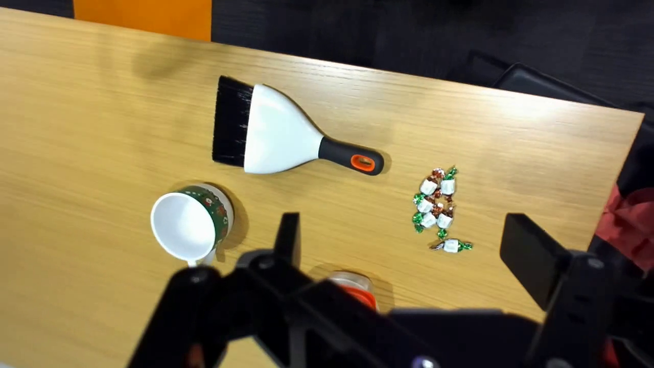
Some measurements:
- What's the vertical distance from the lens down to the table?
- 22.6 inches
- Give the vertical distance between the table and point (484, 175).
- 0.0 inches
